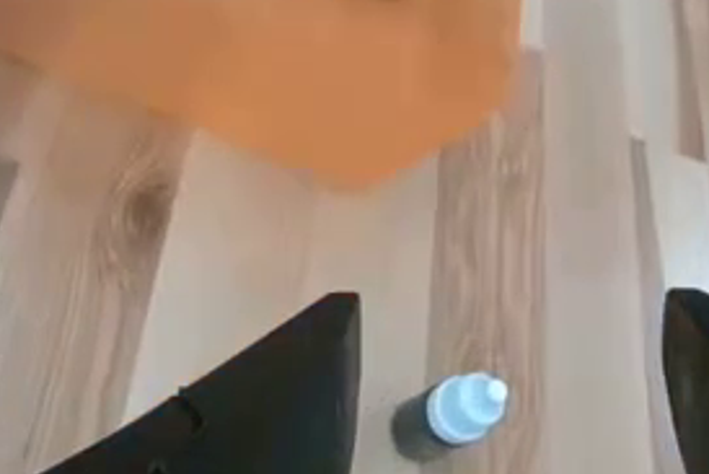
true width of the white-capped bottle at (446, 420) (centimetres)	1.7
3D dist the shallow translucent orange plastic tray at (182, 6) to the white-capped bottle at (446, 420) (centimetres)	13.0
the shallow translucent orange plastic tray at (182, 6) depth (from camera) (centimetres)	21.4
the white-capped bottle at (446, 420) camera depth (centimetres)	23.0
